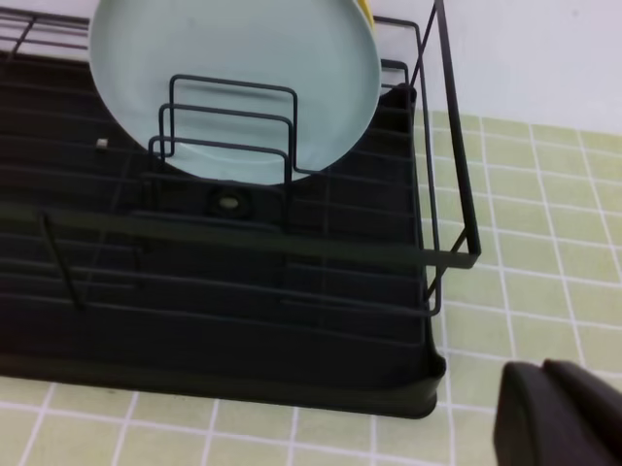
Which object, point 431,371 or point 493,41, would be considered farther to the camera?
point 493,41

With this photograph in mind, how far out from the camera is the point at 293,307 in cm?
39.6

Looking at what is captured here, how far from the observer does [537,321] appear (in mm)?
426

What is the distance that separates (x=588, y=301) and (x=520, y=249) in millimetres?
61

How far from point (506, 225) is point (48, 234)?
352 mm

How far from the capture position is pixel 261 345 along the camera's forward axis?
376 mm

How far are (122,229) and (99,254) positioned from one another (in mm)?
135

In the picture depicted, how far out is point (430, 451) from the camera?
35.2cm

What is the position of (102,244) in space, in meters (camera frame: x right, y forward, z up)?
(-0.136, 0.408, 0.004)

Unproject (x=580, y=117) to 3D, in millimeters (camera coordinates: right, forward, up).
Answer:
(269, 573, 127)

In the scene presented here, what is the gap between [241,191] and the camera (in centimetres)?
45.4

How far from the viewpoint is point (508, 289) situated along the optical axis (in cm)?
44.1

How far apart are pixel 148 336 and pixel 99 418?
0.056 metres

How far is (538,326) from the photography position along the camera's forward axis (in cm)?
42.3

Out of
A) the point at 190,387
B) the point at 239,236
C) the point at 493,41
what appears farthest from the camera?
the point at 493,41

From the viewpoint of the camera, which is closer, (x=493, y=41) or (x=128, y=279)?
(x=128, y=279)

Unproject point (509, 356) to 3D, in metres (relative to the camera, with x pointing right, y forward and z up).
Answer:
(0.142, 0.403, -0.072)

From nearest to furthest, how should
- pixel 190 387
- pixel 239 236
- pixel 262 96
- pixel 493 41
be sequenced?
1. pixel 239 236
2. pixel 190 387
3. pixel 262 96
4. pixel 493 41

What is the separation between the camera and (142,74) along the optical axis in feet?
1.352

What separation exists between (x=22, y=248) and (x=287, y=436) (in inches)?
8.49

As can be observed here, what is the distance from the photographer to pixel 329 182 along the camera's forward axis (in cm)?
47.7

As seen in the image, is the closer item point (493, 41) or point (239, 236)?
point (239, 236)

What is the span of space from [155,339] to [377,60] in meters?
0.227
